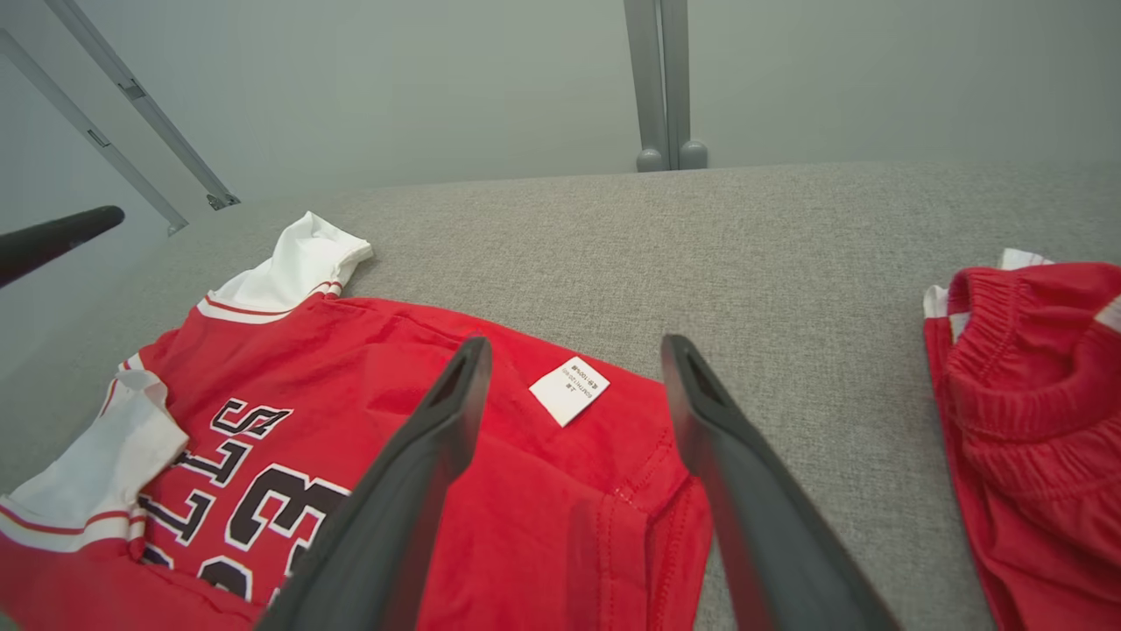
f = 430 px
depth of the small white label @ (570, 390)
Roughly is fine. 0.20 metres
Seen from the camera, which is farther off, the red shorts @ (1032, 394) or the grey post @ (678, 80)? the grey post
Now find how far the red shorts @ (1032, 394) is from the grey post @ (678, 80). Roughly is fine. 0.49 metres
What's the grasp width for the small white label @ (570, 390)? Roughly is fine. 0.03 metres
